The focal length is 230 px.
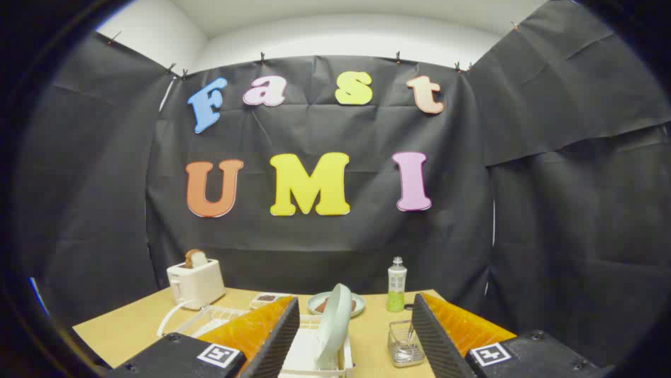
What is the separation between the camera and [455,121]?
98.6 centimetres

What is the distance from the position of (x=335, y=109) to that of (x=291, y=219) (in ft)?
1.98

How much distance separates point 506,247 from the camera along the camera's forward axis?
77.9 centimetres

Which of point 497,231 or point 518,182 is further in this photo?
point 497,231

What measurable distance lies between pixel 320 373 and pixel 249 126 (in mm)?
1089

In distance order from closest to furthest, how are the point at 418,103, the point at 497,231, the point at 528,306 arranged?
the point at 528,306, the point at 497,231, the point at 418,103

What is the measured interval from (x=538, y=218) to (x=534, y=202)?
0.07 m

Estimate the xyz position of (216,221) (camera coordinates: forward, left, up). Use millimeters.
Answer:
(941, 551, -155)

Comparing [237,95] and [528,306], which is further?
[237,95]

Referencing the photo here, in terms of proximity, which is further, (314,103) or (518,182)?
(314,103)

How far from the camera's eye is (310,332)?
48.3 cm

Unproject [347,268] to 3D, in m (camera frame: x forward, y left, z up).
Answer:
(0.919, -0.045, -0.388)

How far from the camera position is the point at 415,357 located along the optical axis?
32.0cm

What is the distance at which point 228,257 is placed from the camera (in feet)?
3.01

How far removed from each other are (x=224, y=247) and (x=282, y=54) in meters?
1.22

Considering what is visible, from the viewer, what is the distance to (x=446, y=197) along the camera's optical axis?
96.0 cm

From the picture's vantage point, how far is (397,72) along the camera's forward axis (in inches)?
41.20

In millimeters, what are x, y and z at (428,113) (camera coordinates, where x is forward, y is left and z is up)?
(1004, -445, 439)

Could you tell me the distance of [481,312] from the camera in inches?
33.02

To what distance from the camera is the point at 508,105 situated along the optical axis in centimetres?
72.4

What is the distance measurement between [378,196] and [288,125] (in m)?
0.55

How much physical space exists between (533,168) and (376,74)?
905 mm

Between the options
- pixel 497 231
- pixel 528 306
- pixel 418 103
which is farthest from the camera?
pixel 418 103
